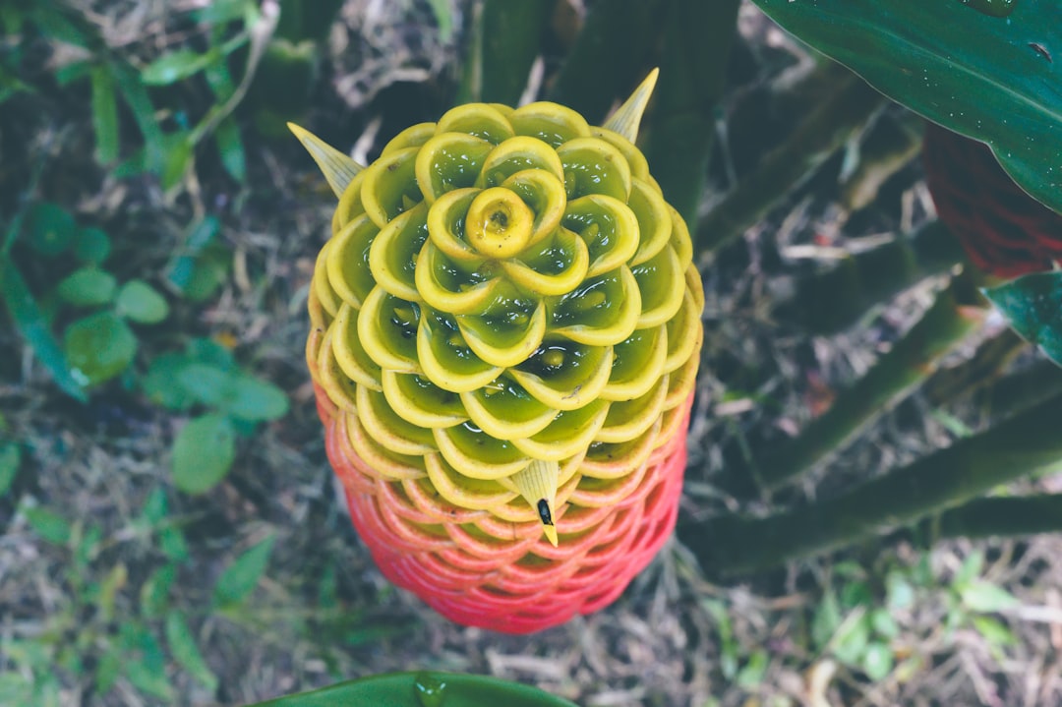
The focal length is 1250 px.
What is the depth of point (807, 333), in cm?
47.6
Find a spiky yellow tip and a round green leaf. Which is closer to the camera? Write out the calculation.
Spiky yellow tip: pixel (541, 493), depth ≈ 24.8 cm
Round green leaf: pixel (203, 453), depth ≈ 40.2 cm
Depths: 24.8 < 40.2
Answer: spiky yellow tip
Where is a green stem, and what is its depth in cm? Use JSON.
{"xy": [880, 384], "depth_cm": 38.5}
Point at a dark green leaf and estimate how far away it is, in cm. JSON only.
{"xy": [104, 115], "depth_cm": 41.0}
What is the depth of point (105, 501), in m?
0.45
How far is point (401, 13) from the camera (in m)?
0.46
